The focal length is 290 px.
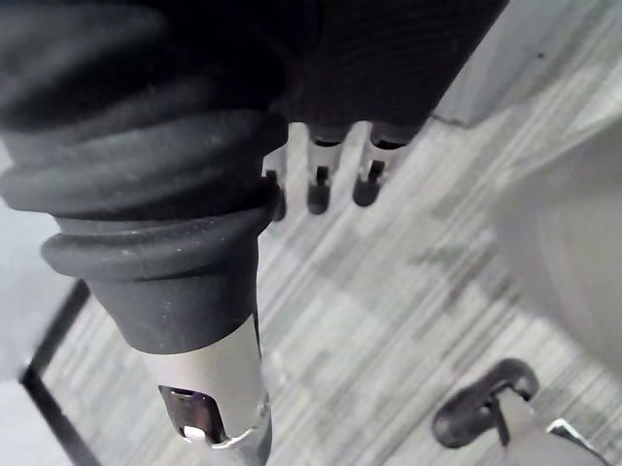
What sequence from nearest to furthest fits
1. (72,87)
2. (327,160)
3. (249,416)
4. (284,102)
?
(72,87), (284,102), (249,416), (327,160)

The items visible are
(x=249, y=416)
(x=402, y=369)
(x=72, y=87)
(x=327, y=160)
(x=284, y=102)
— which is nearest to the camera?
(x=72, y=87)

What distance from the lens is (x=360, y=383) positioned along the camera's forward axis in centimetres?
56.8

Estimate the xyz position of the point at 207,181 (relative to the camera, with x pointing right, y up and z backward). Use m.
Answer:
(-0.015, 0.010, -0.047)

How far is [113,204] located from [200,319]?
2.8cm

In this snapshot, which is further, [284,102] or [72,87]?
[284,102]

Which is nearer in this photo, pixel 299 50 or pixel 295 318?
pixel 299 50

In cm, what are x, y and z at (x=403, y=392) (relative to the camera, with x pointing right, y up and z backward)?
(18.6, -27.5, -54.7)

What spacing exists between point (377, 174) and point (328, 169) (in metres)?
0.03

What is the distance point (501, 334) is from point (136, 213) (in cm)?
60.0

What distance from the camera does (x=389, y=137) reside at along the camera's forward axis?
0.373 feet

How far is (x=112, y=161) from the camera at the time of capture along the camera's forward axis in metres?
0.04

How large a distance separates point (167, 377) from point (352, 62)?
8.0cm

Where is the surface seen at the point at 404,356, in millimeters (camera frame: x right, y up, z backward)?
(189, -209, -549)

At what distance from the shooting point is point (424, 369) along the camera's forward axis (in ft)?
1.77

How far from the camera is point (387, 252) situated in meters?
0.57

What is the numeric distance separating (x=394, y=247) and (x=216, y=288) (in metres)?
0.54

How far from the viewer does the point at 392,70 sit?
0.07 m

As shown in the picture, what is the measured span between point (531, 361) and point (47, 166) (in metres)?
0.64

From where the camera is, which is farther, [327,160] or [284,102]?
[327,160]

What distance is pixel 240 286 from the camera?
63 millimetres

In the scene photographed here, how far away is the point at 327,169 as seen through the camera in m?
0.17

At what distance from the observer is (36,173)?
0.138 ft
